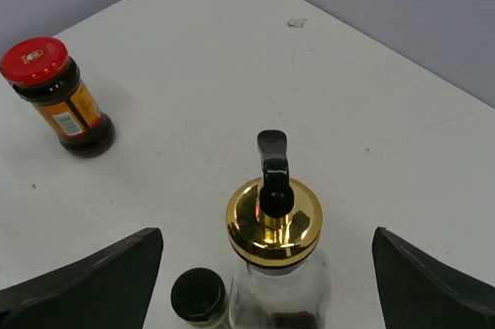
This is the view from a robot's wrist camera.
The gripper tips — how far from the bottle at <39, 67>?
0.361 metres
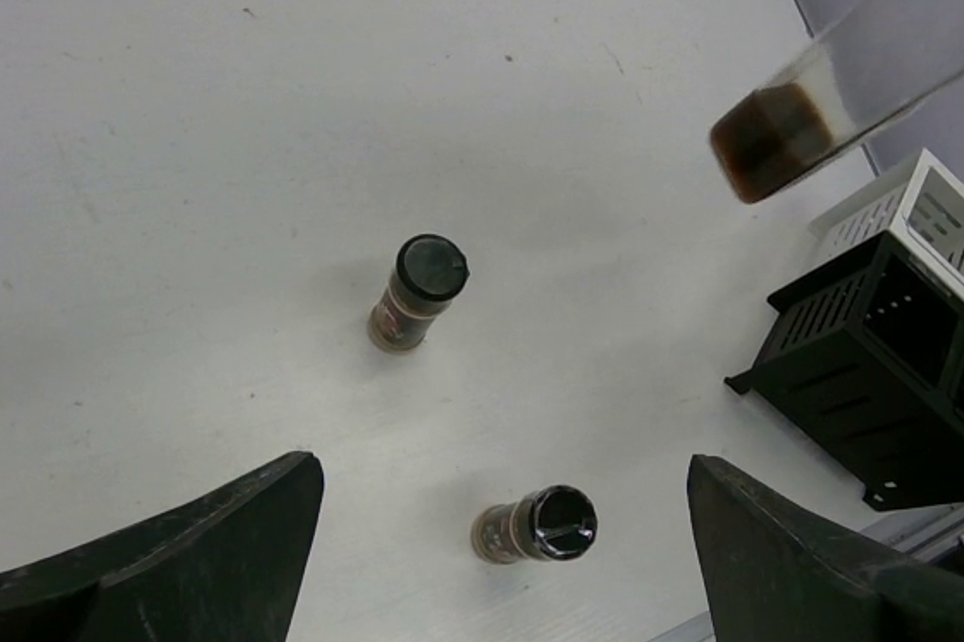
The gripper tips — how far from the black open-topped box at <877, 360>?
0.399 metres
